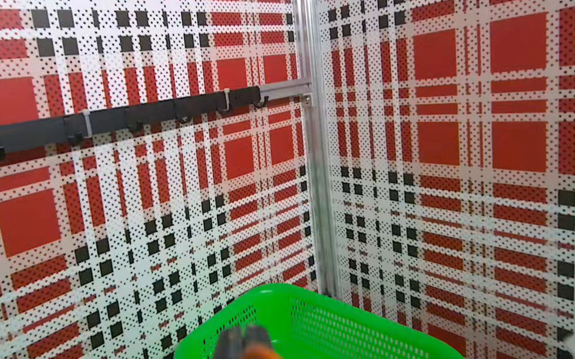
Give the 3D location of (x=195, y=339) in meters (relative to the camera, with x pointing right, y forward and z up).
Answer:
(-0.153, 0.601, -0.240)

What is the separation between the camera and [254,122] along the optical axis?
0.710 metres

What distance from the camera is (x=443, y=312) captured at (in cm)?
75.1

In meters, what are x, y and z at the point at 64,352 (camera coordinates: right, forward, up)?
(-0.327, 0.518, -0.235)

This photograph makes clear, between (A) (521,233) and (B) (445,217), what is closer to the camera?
(A) (521,233)

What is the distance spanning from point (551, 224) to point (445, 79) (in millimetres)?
251

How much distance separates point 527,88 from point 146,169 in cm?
58.1

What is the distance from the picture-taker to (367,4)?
0.680 m

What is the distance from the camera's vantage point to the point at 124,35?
0.496m

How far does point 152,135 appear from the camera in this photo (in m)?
0.559

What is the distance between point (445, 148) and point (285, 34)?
1.198 ft

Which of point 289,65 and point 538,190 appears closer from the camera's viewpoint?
point 538,190

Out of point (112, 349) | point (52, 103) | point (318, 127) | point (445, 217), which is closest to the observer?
point (52, 103)

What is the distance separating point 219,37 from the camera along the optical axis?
0.621 metres

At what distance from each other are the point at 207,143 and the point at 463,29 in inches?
17.77

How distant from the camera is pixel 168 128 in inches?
22.72

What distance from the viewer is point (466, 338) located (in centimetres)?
73.6

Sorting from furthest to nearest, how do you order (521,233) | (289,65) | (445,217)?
(289,65)
(445,217)
(521,233)

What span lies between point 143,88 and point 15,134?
0.194 metres

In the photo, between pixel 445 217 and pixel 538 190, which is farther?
pixel 445 217

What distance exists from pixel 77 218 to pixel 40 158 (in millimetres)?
98

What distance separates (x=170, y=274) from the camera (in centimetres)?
63.2

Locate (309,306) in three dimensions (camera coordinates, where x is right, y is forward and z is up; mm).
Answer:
(35, 689, -210)
